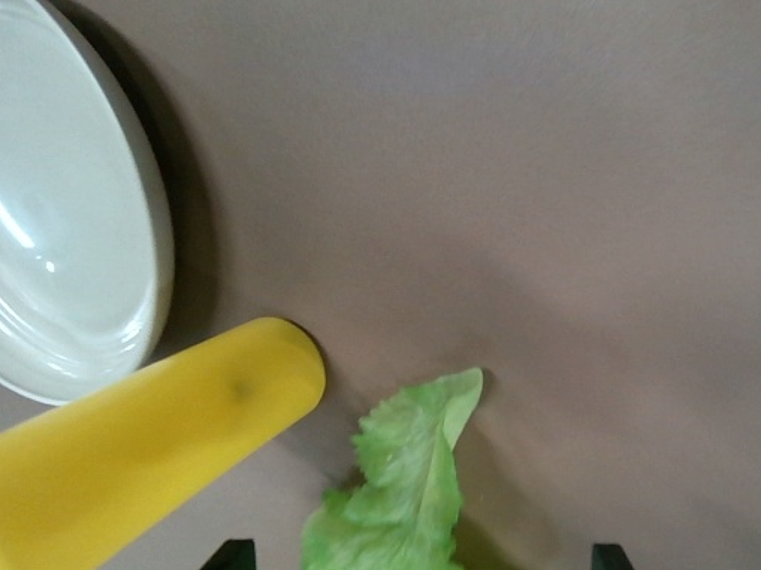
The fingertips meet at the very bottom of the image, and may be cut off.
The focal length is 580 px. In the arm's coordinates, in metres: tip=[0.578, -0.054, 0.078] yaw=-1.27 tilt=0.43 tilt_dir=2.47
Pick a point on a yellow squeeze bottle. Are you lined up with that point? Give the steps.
Yellow squeeze bottle: pixel (79, 477)
Going straight down, the gripper lands at: (506, 432)
Gap right in the picture ≈ -0.088 m
Gap up in the picture ≈ 0.026 m (as if seen from straight overhead; perspective puts the point's pixel below the landing spot)
Picture right, in the arm's axes = (cos(yaw), sin(yaw)) = (cos(-1.27), sin(-1.27)) = (0.296, -0.955)
Picture up, in the arm's axes = (-sin(yaw), cos(yaw)) = (0.955, 0.296)
Move = gap right × picture right + gap up × picture up = -0.088 × (0.296, -0.955) + 0.026 × (0.955, 0.296) = (-0.001, 0.092) m
Target = tip + move = (0.578, -0.054) + (-0.001, 0.092) = (0.577, 0.038) m
Length of the move = √((-0.001)² + 0.092²) = 0.092 m
Lined up (within 0.02 m)? 0.092 ≥ 0.02, so no
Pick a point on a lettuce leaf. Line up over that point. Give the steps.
Lettuce leaf: pixel (379, 569)
Going straight down, the gripper lands at: (506, 432)
Gap right in the picture ≈ -0.053 m
Gap up in the picture ≈ -0.069 m
Picture right, in the arm's axes = (cos(yaw), sin(yaw)) = (cos(-1.27), sin(-1.27)) = (0.296, -0.955)
Picture up, in the arm's axes = (-sin(yaw), cos(yaw)) = (0.955, 0.296)
Move = gap right × picture right + gap up × picture up = -0.053 × (0.296, -0.955) + (-0.069) × (0.955, 0.296) = (-0.082, 0.030) m
Target = tip + move = (0.578, -0.054) + (-0.082, 0.030) = (0.496, -0.024) m
Length of the move = √((-0.082)² + 0.030²) = 0.087 m
Lined up before moving (within 0.02 m)? 0.087 ≥ 0.02, so no
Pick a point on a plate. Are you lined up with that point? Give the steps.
Plate: pixel (79, 253)
Going straight down, the gripper lands at: (506, 432)
Gap right in the picture ≈ -0.218 m
Gap up in the picture ≈ 0.059 m
Picture right, in the arm's axes = (cos(yaw), sin(yaw)) = (cos(-1.27), sin(-1.27)) = (0.296, -0.955)
Picture up, in the arm's axes = (-sin(yaw), cos(yaw)) = (0.955, 0.296)
Move = gap right × picture right + gap up × picture up = -0.218 × (0.296, -0.955) + 0.059 × (0.955, 0.296) = (-0.008, 0.226) m
Target = tip + move = (0.578, -0.054) + (-0.008, 0.226) = (0.570, 0.172) m
Length of the move = √((-0.008)² + 0.226²) = 0.226 m
Lined up (within 0.02 m)? 0.226 ≥ 0.02, so no
